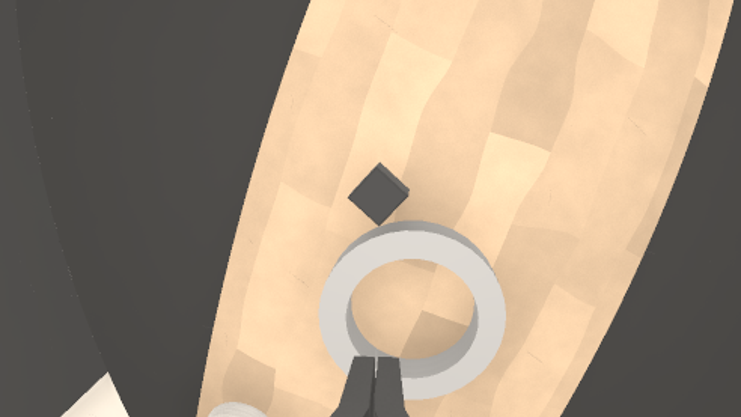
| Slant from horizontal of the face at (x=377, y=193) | 0° |
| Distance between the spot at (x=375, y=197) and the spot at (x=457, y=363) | 0.11 meters |
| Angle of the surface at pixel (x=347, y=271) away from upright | 89° |
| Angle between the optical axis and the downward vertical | 13° |
